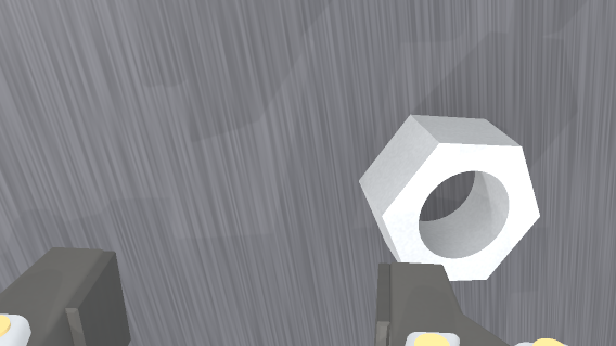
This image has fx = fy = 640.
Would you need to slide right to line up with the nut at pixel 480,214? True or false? true
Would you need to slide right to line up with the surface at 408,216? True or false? true
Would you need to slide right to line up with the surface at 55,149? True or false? false
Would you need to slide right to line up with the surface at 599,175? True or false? true
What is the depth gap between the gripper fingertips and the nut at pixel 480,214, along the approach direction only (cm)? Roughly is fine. 4
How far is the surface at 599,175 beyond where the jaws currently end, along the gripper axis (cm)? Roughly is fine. 6
